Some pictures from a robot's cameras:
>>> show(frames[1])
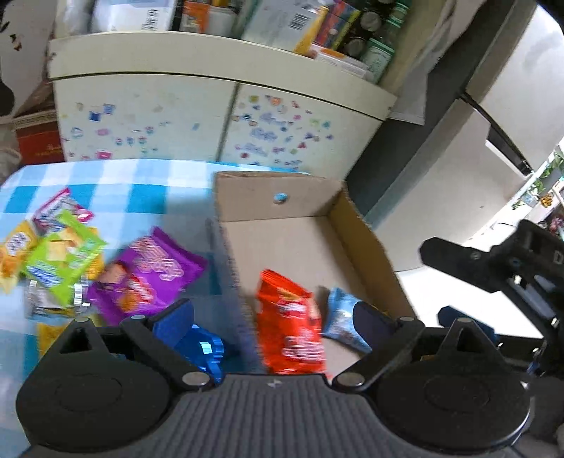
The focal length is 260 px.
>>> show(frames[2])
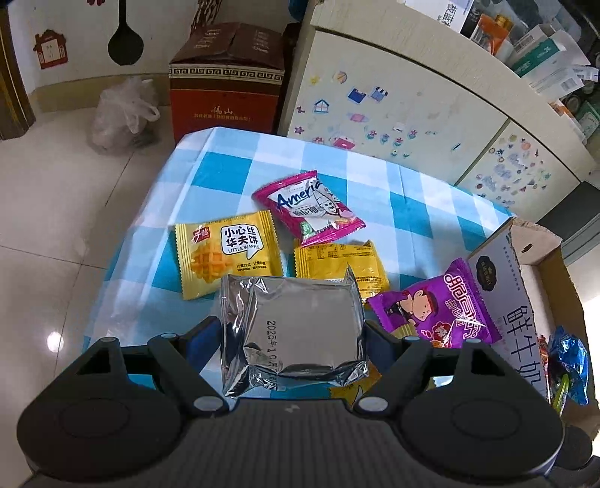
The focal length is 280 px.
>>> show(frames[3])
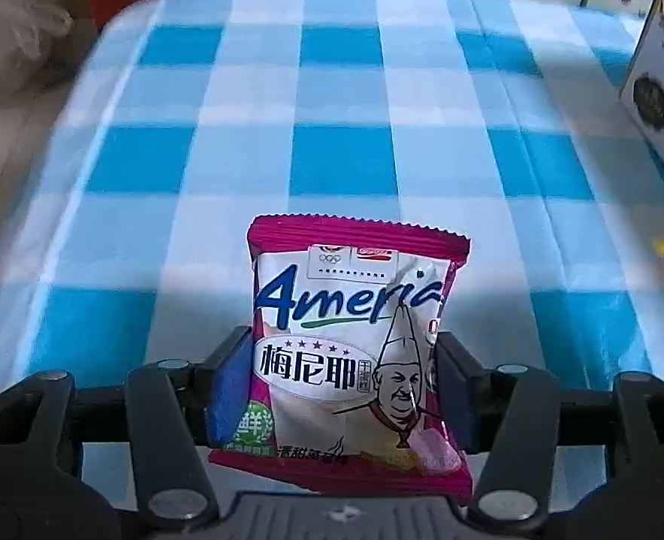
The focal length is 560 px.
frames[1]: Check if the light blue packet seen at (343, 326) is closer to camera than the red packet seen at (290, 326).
no
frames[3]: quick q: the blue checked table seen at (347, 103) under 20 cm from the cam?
no
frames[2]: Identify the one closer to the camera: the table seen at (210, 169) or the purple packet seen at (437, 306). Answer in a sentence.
The purple packet is closer.
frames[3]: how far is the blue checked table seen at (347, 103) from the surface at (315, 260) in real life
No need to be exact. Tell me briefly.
roughly 19 cm
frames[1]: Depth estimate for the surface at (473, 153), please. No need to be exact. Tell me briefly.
Approximately 36 cm.
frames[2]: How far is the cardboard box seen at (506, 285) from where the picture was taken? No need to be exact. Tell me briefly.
Roughly 22 cm.
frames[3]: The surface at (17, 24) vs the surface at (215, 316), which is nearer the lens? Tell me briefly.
The surface at (215, 316).
